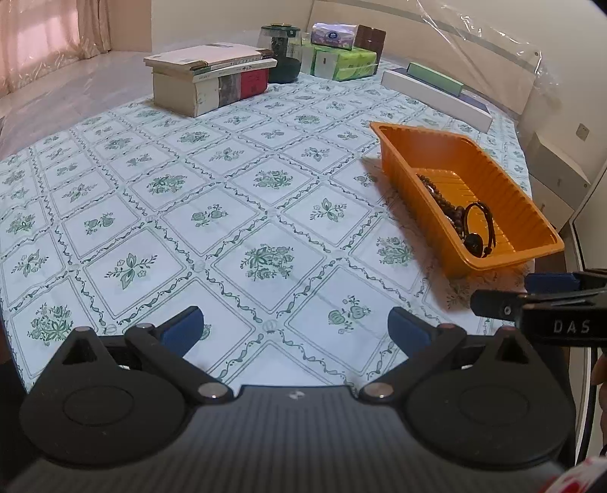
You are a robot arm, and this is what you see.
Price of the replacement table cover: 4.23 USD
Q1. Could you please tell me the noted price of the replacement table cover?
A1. 4.23 USD

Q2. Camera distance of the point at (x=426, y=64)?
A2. Roughly 1322 millimeters.

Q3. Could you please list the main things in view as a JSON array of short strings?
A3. ["table with patterned cover", "plastic bin", "dark cable-like item", "boxes", "tissue-style packages", "pink curtain", "black gripper"]

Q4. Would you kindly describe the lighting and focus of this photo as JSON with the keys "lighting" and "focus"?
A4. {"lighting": "bright indoor light, with a shadow beside the bin", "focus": "mostly clear, slightly soft in the background"}

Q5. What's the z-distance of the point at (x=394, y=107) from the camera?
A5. Roughly 616 millimeters.

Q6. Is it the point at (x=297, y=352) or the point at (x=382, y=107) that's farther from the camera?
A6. The point at (x=382, y=107).

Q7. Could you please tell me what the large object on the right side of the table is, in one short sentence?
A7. It is an orange plastic tray with a dark, cable-like item inside.

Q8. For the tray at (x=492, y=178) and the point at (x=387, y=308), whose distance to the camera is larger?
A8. The tray at (x=492, y=178).

